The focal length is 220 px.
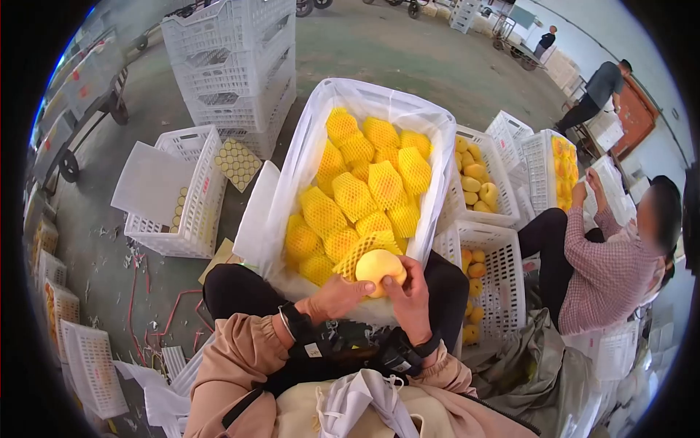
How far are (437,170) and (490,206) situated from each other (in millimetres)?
490

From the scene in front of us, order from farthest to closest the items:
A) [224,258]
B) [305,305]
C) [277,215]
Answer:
[224,258], [277,215], [305,305]

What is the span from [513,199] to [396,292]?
77.1 cm

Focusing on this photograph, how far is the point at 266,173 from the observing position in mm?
512

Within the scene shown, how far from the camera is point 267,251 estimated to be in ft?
1.484

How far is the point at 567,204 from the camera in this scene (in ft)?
2.227

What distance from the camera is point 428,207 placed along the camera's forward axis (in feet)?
1.681

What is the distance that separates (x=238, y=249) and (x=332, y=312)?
0.850ft

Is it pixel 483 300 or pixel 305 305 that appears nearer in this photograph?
pixel 305 305

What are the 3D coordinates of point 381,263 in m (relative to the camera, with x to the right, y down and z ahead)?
(0.030, 0.068, 0.328)

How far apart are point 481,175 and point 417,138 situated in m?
0.472

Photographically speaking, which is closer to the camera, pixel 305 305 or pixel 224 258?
pixel 305 305

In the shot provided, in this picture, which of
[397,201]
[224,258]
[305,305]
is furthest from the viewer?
[224,258]

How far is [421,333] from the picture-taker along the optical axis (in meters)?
0.306

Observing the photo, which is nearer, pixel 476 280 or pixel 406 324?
pixel 406 324

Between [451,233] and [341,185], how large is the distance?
0.394m

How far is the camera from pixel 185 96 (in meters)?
0.565

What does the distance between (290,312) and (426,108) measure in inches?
21.15

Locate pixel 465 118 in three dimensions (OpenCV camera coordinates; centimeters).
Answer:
(80.5, -76.1, 145.8)

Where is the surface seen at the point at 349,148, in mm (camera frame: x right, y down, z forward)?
(-30, -184, 576)

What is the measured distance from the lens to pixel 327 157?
0.545 m

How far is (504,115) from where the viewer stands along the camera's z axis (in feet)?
3.551

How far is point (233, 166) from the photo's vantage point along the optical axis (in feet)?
2.555
